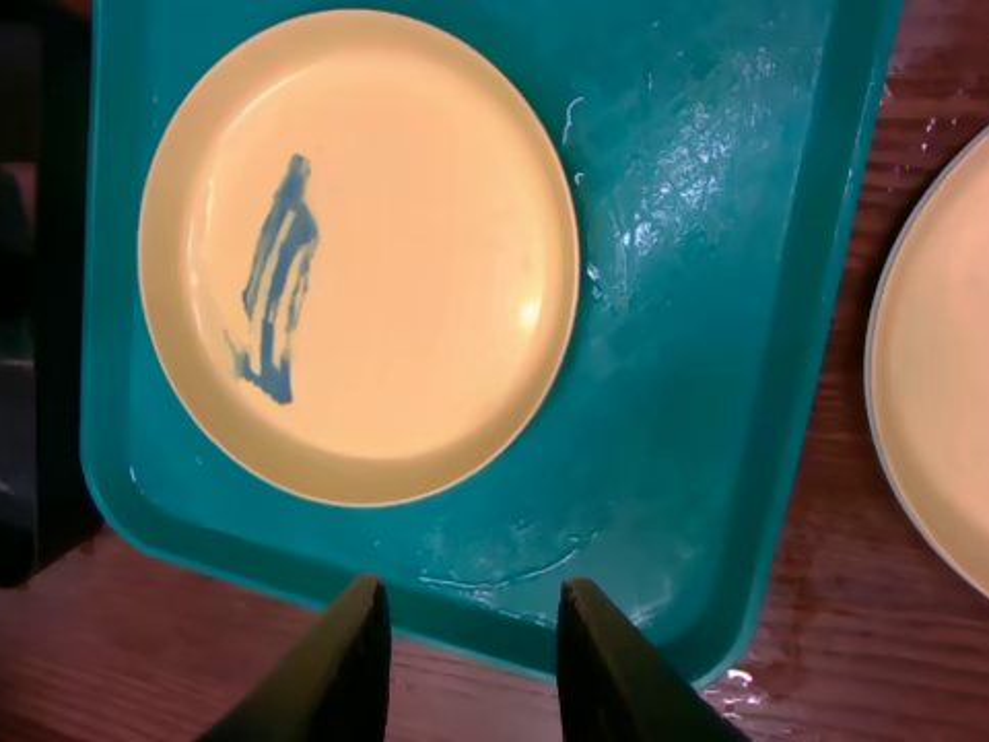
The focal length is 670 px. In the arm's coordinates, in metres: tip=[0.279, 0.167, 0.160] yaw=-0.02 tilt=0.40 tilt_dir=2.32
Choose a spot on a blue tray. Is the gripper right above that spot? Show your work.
Blue tray: at (703, 310)
Going straight down, the gripper lands at: (596, 403)
Gap right in the image ≈ 0.036 m
Gap up in the image ≈ 0.036 m
Image right, in the arm's axes = (cos(yaw), sin(yaw)) = (cos(-0.02), sin(-0.02)) = (1.000, -0.020)
Image up, in the arm's axes = (-sin(yaw), cos(yaw)) = (0.020, 1.000)
Move = gap right · image right + gap up · image up = 0.036 · (1.000, -0.020) + 0.036 · (0.020, 1.000) = (0.037, 0.035) m
Goal = tip + move = (0.279, 0.167) + (0.037, 0.035) = (0.316, 0.202) m
Distance to move = √(0.037² + 0.035²) = 0.051 m
Lined up (within 0.02 m)? 0.051 ≥ 0.02, so no
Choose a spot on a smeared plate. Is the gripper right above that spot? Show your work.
Smeared plate: at (415, 246)
Going straight down, the gripper lands at: (596, 403)
Gap right in the image ≈ -0.072 m
Gap up in the image ≈ 0.058 m
Image right, in the arm's axes = (cos(yaw), sin(yaw)) = (cos(-0.02), sin(-0.02)) = (1.000, -0.020)
Image up, in the arm's axes = (-sin(yaw), cos(yaw)) = (0.020, 1.000)
Move = gap right · image right + gap up · image up = -0.072 · (1.000, -0.020) + 0.058 · (0.020, 1.000) = (-0.071, 0.059) m
Goal = tip + move = (0.279, 0.167) + (-0.071, 0.059) = (0.208, 0.226) m
Distance to move = √((-0.071)² + 0.059²) = 0.092 m
Lined up (within 0.02 m)? 0.092 ≥ 0.02, so no
